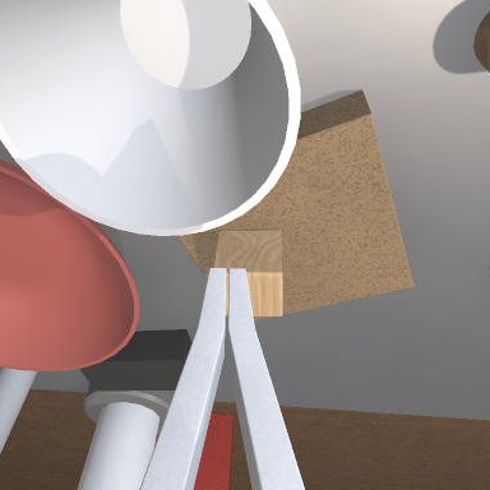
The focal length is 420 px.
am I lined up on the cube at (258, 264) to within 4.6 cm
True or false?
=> False.
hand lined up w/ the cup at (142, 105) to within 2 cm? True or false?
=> False.
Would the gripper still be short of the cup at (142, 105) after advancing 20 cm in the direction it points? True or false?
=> False.
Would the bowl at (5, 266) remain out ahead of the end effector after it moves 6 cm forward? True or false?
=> True.
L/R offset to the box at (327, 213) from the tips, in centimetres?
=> Right by 4.8 cm.
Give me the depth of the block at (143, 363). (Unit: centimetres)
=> 31.5 cm.
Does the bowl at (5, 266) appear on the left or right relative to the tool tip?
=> Left.
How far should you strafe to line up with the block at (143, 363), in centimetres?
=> Left by 6.4 cm.
